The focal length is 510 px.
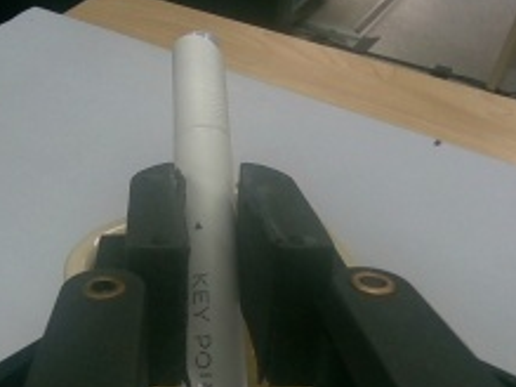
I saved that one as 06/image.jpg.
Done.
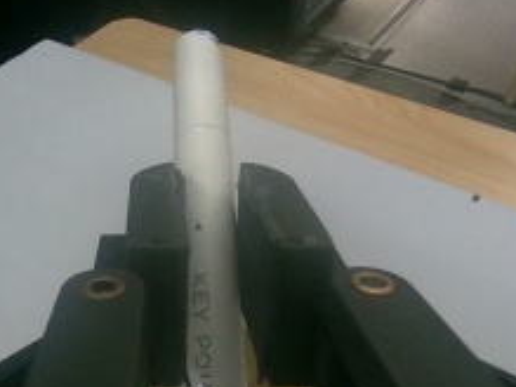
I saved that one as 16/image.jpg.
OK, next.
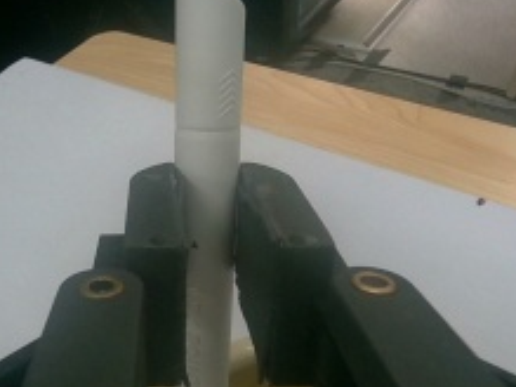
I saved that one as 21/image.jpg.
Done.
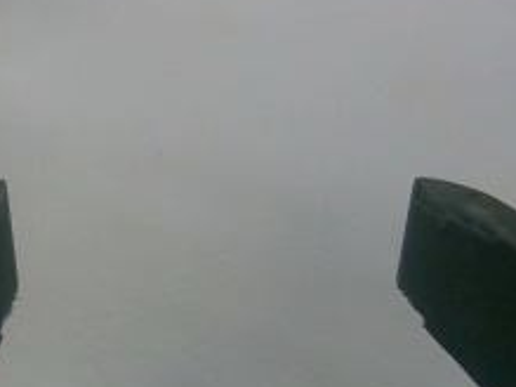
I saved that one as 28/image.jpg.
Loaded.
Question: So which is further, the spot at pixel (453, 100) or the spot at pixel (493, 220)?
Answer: spot at pixel (453, 100)

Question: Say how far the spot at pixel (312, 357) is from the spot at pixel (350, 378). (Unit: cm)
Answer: 1.3

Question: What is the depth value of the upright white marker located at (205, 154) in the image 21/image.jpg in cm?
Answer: 9.8

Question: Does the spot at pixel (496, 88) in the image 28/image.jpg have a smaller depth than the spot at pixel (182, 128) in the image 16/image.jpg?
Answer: No.

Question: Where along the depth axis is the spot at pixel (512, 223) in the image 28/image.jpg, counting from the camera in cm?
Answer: 8.7

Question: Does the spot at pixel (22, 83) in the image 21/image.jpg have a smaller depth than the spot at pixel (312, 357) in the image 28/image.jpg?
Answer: No.

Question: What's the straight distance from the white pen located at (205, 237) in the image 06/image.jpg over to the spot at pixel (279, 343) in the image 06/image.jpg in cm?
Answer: 2.5

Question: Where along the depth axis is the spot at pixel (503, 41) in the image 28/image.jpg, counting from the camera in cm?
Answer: 27.6

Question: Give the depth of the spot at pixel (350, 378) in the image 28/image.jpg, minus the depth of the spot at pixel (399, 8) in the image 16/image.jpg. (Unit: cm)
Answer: -190.4

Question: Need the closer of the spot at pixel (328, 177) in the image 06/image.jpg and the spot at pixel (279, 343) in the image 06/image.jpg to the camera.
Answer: spot at pixel (279, 343) in the image 06/image.jpg

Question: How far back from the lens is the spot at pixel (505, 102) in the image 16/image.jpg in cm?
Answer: 162.3

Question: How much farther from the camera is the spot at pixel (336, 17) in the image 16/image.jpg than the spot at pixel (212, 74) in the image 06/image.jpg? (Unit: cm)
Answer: 188.2

